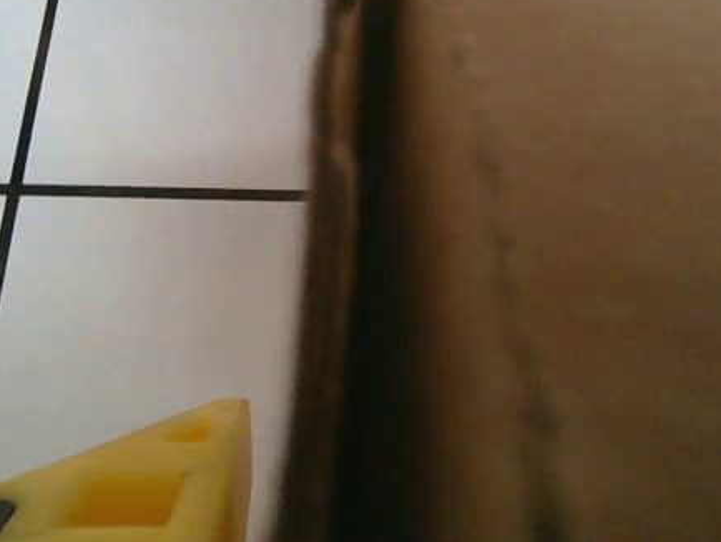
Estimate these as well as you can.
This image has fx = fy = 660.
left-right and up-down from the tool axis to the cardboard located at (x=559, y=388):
right: 6.2 centimetres, then down: 3.7 centimetres
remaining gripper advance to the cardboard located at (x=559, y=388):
4.8 centimetres
